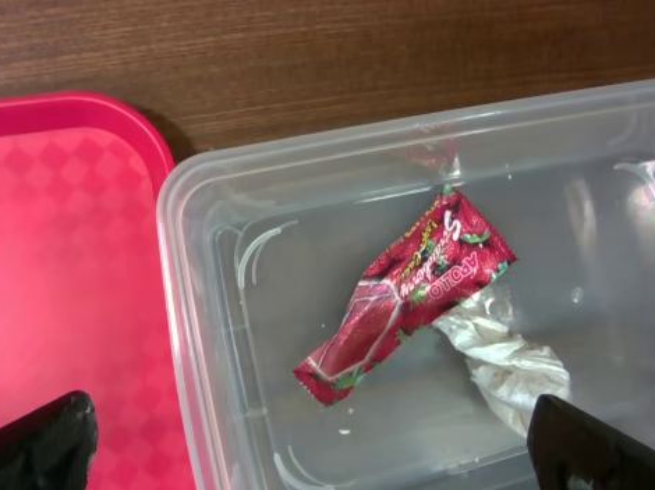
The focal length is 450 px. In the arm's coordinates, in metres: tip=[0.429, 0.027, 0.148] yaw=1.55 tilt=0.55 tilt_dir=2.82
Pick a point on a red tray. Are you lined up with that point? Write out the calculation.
Red tray: pixel (17, 297)
Going straight down, the gripper lands at: (262, 338)
Error right in the picture ≈ -0.124 m
Error up in the picture ≈ 0.021 m
Picture right, in the arm's axes = (cos(yaw), sin(yaw)) = (cos(1.55), sin(1.55)) = (0.021, 1.000)
Picture up, in the arm's axes = (-sin(yaw), cos(yaw)) = (-1.000, 0.021)
Move = error right × picture right + error up × picture up = -0.124 × (0.021, 1.000) + 0.021 × (-1.000, 0.021) = (-0.024, -0.124) m
Target = tip + move = (0.429, 0.027) + (-0.024, -0.124) = (0.405, -0.097) m
Distance to move = √((-0.024)² + (-0.124)²) = 0.126 m
Lined up (within 0.02 m)? 0.126 ≥ 0.02, so no
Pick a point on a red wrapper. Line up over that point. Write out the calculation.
Red wrapper: pixel (450, 255)
Going straight down, the gripper lands at: (262, 338)
Error right in the picture ≈ 0.102 m
Error up in the picture ≈ 0.045 m
Picture right, in the arm's axes = (cos(yaw), sin(yaw)) = (cos(1.55), sin(1.55)) = (0.021, 1.000)
Picture up, in the arm's axes = (-sin(yaw), cos(yaw)) = (-1.000, 0.021)
Move = error right × picture right + error up × picture up = 0.102 × (0.021, 1.000) + 0.045 × (-1.000, 0.021) = (-0.043, 0.103) m
Target = tip + move = (0.429, 0.027) + (-0.043, 0.103) = (0.386, 0.130) m
Distance to move = √((-0.043)² + 0.103²) = 0.112 m
Already lined up (within 0.02 m)? 0.112 ≥ 0.02, so no
